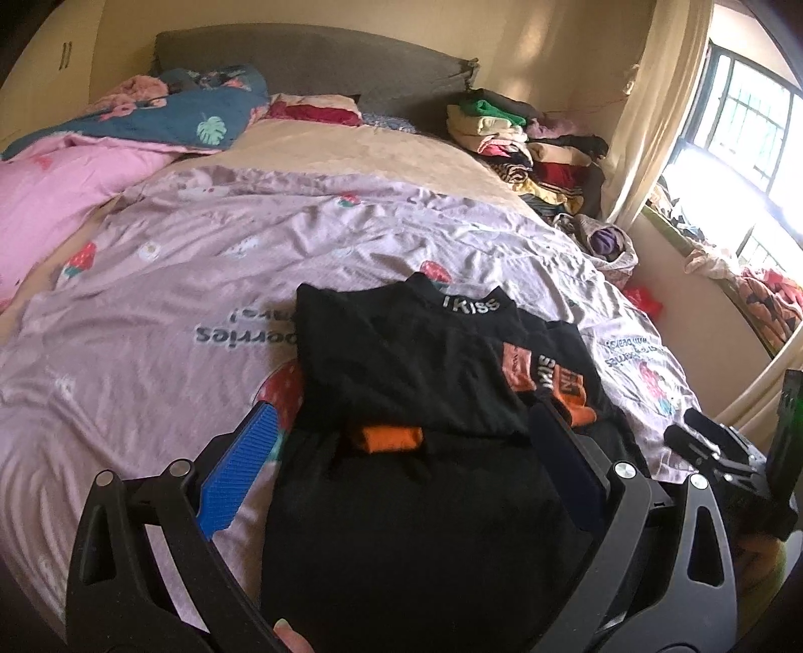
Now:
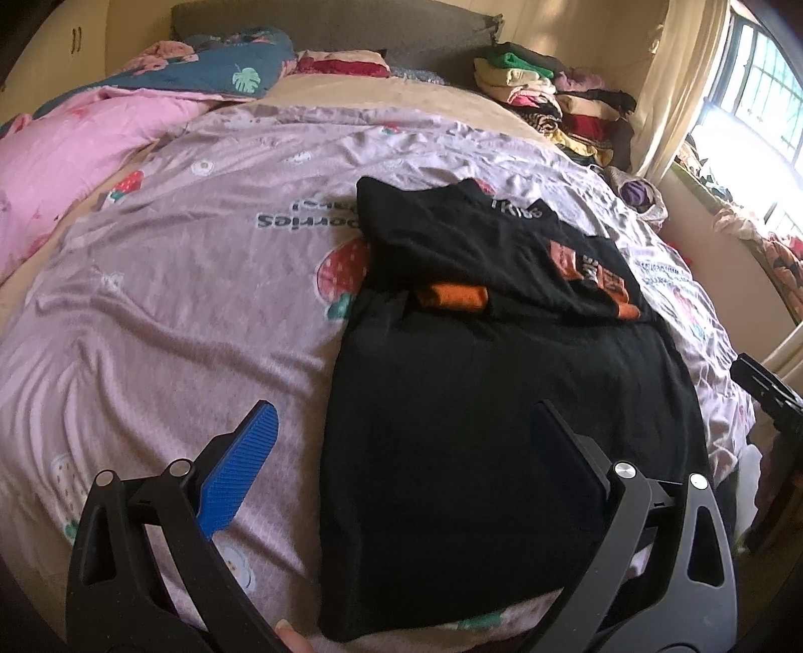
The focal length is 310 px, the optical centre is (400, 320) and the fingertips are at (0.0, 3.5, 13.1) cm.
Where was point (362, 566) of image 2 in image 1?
out of view
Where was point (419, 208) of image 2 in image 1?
[360, 322]
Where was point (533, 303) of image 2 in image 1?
[474, 434]
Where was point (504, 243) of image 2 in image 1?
[449, 362]
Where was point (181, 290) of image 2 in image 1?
[127, 410]
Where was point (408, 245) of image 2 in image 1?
[340, 383]
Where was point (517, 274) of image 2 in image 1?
[460, 401]
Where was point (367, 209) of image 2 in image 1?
[304, 326]
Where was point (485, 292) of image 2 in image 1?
[420, 432]
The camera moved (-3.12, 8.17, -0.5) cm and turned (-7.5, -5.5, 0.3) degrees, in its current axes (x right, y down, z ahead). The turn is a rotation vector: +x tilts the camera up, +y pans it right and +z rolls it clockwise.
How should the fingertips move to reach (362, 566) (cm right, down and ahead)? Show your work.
In image 1: out of view, so can't triangulate
Depth ≈ 12.9 cm
Right of the camera ≈ -2.1 cm
Down from the camera ≈ 13.5 cm
Offset = (right, down, depth) - fingertips = (-2.1, 13.5, 12.9) - (0.0, 3.5, 13.1) = (-2.1, 10.0, -0.2) cm
If I closed now, would that point be between the fingertips? no
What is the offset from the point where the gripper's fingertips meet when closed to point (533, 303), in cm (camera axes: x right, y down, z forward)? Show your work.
In image 1: (474, 434)
Lens distortion: too large to triangulate
Depth ≈ 26.2 cm
Right of the camera ≈ 12.0 cm
Down from the camera ≈ -1.5 cm
Offset = (right, down, depth) - fingertips = (12.0, -1.5, 26.2) - (0.0, 3.5, 13.1) = (12.0, -5.0, 13.1) cm
If I closed now, would that point be between the fingertips? no
